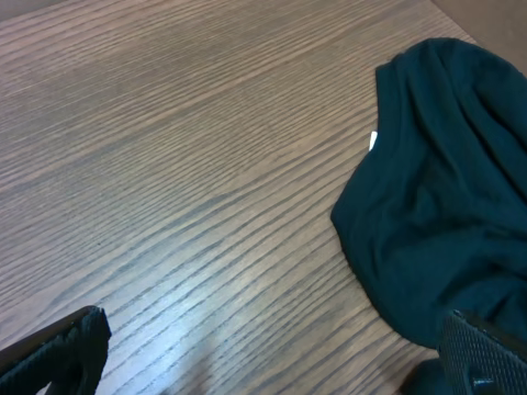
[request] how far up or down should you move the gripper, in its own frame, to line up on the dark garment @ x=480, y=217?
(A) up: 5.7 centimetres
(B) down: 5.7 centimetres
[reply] (B) down: 5.7 centimetres
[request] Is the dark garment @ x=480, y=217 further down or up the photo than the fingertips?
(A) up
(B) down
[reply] (A) up
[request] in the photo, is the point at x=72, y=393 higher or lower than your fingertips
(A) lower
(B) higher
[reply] (A) lower
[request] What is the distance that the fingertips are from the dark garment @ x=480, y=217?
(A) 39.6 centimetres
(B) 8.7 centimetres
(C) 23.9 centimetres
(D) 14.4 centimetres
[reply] (C) 23.9 centimetres
